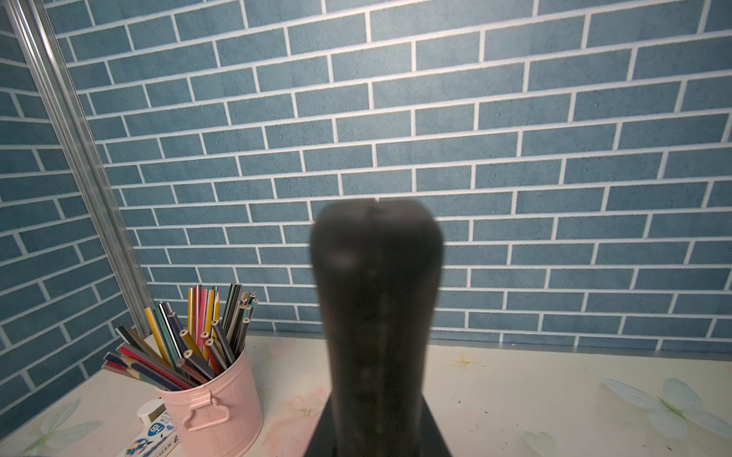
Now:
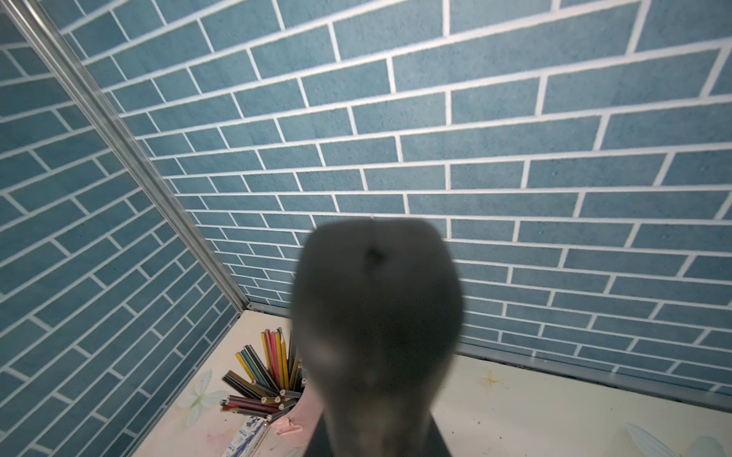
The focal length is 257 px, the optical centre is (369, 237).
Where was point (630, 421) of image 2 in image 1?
[605, 377]
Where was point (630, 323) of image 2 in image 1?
[578, 272]
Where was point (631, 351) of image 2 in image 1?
[585, 311]
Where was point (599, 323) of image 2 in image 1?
[553, 278]
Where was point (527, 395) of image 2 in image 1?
[504, 369]
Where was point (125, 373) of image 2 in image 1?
out of view
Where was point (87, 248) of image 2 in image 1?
out of view
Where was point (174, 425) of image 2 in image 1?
out of view
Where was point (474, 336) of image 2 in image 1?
[441, 324]
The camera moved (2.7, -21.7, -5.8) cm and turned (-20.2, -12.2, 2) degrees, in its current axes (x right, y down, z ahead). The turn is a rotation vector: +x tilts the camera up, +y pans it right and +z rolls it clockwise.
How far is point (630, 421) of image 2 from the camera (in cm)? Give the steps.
Same point in image 1: (605, 377)
Lens distortion: small, but non-square pixels can throw off triangulation
Estimated depth: about 40.0 cm
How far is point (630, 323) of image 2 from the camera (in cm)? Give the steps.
Same point in image 1: (578, 272)
Lens distortion: small
Without the rotation = (578, 272) rotated by (20.2, 12.2, -2) degrees = (696, 167)
Parallax in y = 167 - 323 = -156 px
Pixels from centre = 167 - 237 = -70 px
Depth = (focal length * move down - pixels from centre * move ahead) / parallax = (257 * (-21.7) - (-70) * (-5.8)) / (-156) = (-5576.9 - 406) / (-156) = -5982.9 / (-156) = 38.4 cm
